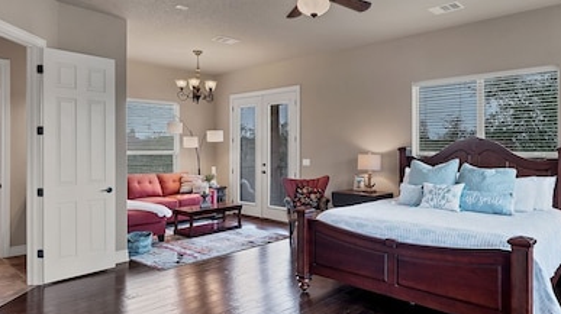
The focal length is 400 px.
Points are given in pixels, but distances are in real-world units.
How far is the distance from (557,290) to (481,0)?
3.03 metres

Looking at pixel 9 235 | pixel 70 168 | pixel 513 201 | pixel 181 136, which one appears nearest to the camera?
pixel 513 201

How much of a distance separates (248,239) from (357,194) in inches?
68.5

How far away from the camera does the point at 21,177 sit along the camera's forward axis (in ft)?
18.2

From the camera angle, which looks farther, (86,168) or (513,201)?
(86,168)

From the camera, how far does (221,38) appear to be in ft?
19.0

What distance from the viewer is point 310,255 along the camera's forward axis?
12.7ft

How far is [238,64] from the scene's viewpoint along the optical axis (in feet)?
25.0

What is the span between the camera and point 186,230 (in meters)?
6.40

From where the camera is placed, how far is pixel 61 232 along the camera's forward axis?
4.33m

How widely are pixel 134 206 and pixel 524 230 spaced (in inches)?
194

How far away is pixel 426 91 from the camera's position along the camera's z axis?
211 inches

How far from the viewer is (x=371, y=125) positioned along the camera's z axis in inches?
234

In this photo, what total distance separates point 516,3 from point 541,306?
320 cm

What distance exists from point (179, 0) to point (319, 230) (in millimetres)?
2834

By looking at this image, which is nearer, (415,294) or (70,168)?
(415,294)

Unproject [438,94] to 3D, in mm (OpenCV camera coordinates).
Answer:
(2138, -839, 5210)

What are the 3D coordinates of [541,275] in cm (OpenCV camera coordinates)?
(175, 79, 253)

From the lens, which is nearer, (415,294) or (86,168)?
(415,294)

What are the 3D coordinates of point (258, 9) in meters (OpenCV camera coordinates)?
(-0.22, -1.67, 4.55)

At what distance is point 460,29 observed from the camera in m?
4.91

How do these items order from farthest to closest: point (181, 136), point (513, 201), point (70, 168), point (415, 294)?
point (181, 136)
point (70, 168)
point (513, 201)
point (415, 294)

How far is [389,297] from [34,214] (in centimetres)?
354
